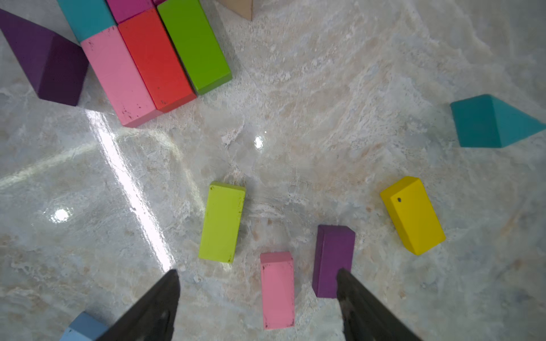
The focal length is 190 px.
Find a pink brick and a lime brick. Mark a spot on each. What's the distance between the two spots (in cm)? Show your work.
Pink brick: pixel (277, 291), depth ≈ 16.9 cm
Lime brick: pixel (222, 221), depth ≈ 15.8 cm
Difference in the image plane ≈ 7.6 cm
Depth difference = 16.9 − 15.8 = 1.1 cm
Distance = √(difference in the image plane² + depth difference²) = √(7.6² + 1.1²) = 7.7 cm
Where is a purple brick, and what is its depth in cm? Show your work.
Location: (333, 259)
Edges: (329, 298), (337, 225)
Size in the image = √((337 − 329)² + (298 − 225)²) = 73 px
Actual size ≈ 6.3 cm
Depth = focal length × actual size ÷ size in the image = 190 × 6.3 ÷ 73 = 16.4 cm
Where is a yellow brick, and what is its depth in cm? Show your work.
Location: (413, 215)
Edges: (397, 181), (429, 249)
Size in the image = √((429 − 397)² + (249 − 181)²) = 75 px
Actual size ≈ 6.5 cm
Depth = focal length × actual size ÷ size in the image = 190 × 6.5 ÷ 75 = 16.5 cm
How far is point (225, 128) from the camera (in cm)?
16.4
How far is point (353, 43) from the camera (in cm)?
16.4
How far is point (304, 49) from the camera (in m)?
0.161
